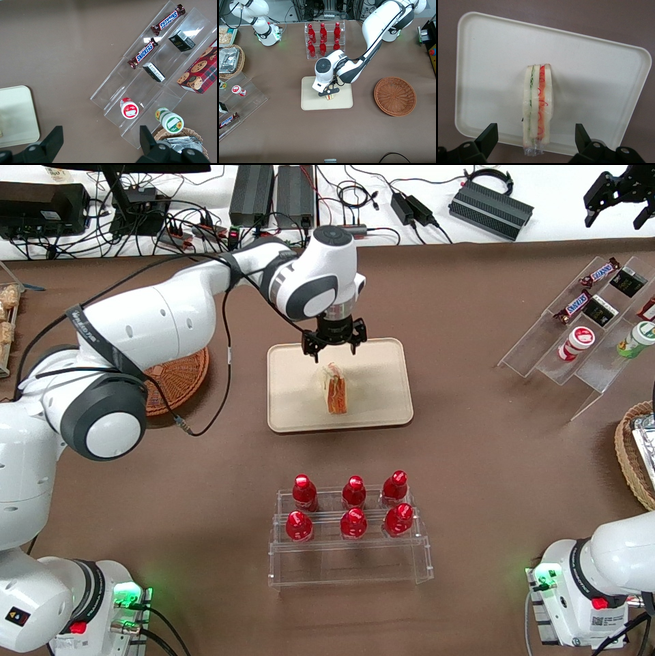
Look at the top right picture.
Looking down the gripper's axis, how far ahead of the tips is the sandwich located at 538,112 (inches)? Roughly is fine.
About 2 in, forward only.
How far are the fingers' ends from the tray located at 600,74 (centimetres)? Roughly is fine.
About 18 cm.
